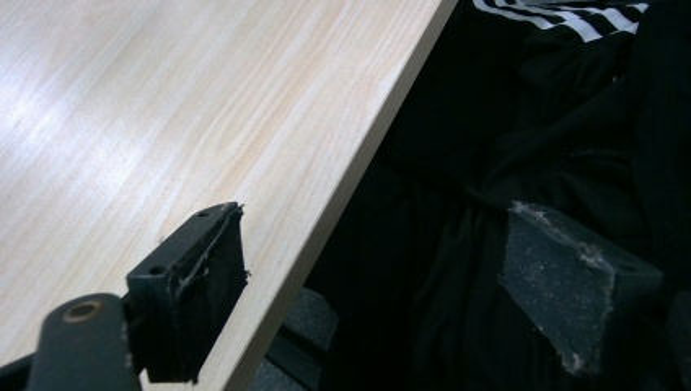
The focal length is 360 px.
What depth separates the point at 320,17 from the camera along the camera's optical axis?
7.23 inches

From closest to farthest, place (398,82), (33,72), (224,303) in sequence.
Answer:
(224,303)
(398,82)
(33,72)

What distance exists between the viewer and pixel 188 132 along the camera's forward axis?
0.587 ft

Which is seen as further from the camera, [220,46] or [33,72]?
[33,72]

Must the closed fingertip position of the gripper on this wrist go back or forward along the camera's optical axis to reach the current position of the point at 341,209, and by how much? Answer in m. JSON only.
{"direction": "forward", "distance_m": 0.035}

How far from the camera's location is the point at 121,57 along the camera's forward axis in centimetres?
22.3

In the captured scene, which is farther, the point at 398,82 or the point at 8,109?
the point at 8,109

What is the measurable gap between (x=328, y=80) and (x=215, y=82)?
65mm

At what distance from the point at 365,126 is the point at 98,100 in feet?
0.567

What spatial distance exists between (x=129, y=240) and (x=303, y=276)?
8.6 centimetres

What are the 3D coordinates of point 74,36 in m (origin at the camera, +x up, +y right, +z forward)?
(0.114, -0.195, 0.251)

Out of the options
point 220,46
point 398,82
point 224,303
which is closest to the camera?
point 224,303

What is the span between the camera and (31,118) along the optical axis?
22.6cm

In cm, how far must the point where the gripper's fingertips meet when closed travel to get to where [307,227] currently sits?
3.6

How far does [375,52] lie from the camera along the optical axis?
16.3cm

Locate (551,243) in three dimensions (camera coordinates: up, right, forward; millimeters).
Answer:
(-10, 44, 76)

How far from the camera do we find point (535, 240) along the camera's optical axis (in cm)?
8.2

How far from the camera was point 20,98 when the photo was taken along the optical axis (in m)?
0.240

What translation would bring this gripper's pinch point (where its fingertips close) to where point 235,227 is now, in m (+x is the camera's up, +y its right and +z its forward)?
(-0.001, -0.038, -0.022)

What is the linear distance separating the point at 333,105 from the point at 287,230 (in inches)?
2.36

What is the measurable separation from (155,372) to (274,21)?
0.180 m

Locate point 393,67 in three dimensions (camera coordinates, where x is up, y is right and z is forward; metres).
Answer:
(0.057, 0.021, 0.157)

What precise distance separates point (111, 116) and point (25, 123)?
0.075 metres

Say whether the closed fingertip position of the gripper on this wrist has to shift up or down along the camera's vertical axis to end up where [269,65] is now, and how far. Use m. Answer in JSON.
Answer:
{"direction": "up", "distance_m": 0.074}

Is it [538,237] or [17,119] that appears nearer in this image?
[538,237]

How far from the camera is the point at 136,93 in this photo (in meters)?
0.204

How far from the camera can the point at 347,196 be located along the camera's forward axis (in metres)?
0.149
